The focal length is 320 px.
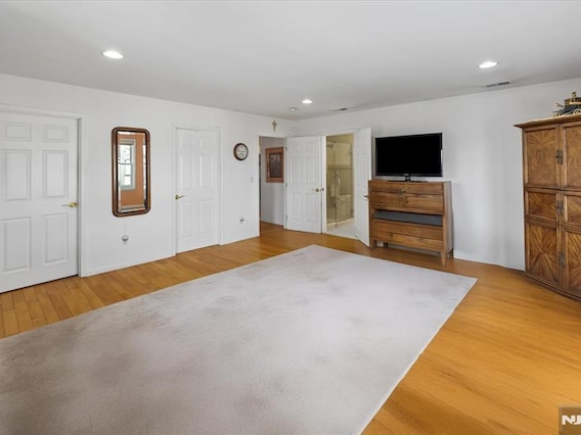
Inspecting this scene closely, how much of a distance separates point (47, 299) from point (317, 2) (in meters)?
3.79

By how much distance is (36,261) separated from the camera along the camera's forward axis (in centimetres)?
388

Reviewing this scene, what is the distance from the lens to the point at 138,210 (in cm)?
468

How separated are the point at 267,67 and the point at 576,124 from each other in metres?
3.08

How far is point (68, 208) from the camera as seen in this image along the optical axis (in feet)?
13.5

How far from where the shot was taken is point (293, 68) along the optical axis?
3.35 m

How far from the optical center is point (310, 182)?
22.0 feet

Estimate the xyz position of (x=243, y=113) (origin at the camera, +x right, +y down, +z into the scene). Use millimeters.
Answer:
(-865, -1941, 5991)

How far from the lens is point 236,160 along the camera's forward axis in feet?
19.7

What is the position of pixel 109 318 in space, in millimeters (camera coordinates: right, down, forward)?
(-1623, 906, 2910)

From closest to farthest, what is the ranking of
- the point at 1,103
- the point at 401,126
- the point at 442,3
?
1. the point at 442,3
2. the point at 1,103
3. the point at 401,126

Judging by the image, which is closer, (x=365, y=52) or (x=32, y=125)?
(x=365, y=52)

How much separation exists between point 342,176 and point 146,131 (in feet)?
15.3

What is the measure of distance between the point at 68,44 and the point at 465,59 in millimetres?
3596

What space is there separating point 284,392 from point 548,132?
3642 millimetres

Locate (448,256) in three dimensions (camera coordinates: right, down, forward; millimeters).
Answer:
(2413, 600, 4828)

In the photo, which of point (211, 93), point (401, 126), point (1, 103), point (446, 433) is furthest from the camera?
point (401, 126)

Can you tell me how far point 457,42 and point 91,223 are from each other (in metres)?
4.58

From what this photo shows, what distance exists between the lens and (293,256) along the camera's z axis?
4.94 m

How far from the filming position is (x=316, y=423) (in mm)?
1635

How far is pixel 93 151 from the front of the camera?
419cm

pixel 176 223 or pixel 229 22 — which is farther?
pixel 176 223
